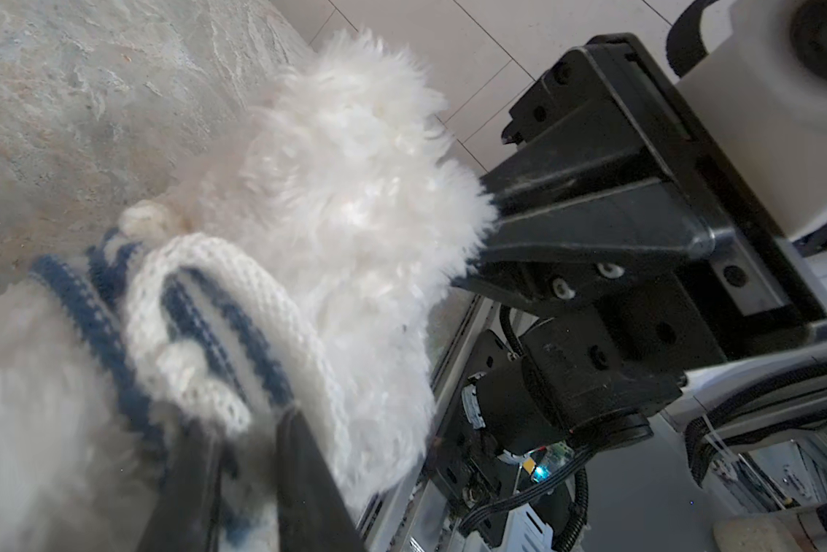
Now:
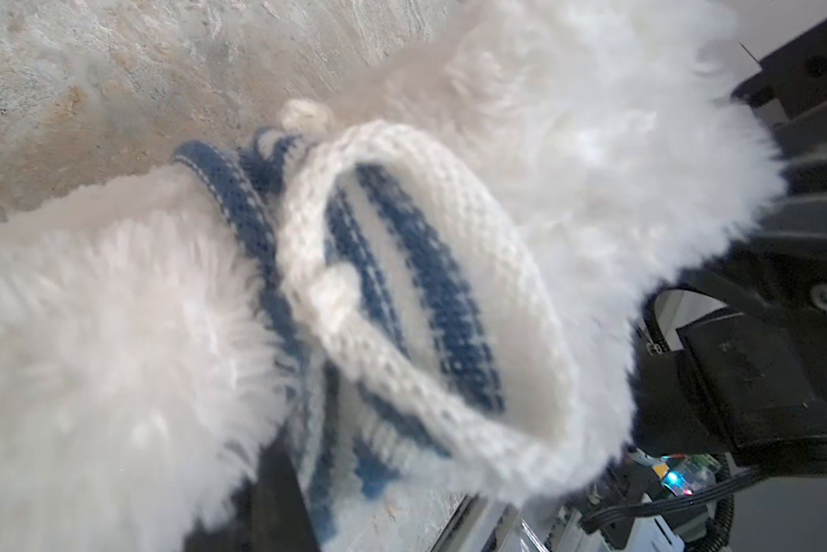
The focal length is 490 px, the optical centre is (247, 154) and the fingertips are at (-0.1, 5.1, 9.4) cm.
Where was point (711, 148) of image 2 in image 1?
[441, 195]
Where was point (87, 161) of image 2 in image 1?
out of view
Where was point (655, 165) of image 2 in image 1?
[402, 218]
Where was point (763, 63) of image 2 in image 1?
[511, 112]
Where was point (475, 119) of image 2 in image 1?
[267, 211]
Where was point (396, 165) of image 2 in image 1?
[210, 270]
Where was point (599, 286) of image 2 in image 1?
[384, 319]
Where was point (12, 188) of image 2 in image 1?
out of view
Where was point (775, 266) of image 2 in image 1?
[529, 270]
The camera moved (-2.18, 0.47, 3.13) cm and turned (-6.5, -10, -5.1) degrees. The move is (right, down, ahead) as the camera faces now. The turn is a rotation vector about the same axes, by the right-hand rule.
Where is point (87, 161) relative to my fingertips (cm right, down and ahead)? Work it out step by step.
In image 1: out of view, so can't triangulate
Depth by eye ≈ 29.7 cm
Right of the camera = (x − centre x) × depth ÷ focal length = (87 − 247) × 29.7 ÷ 490 = -9.7 cm
Down from the camera = (y − centre y) × depth ÷ focal length = (161 − 154) × 29.7 ÷ 490 = 0.4 cm
Offset = (right, down, depth) − fingertips = (-9.7, 0.4, 29.7) − (-0.1, 5.1, 9.4) = (-9.6, -4.7, 20.3) cm
Between the fingers? no
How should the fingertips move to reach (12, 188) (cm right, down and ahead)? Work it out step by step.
In image 1: out of view, so can't triangulate
Depth by eye ≈ 26.8 cm
Right of the camera ≈ -12.9 cm
Down from the camera ≈ 1.7 cm
Offset = (right, down, depth) − fingertips = (-12.9, 1.7, 26.8) − (-0.1, 5.1, 9.4) = (-12.8, -3.4, 17.4) cm
Between the fingers? no
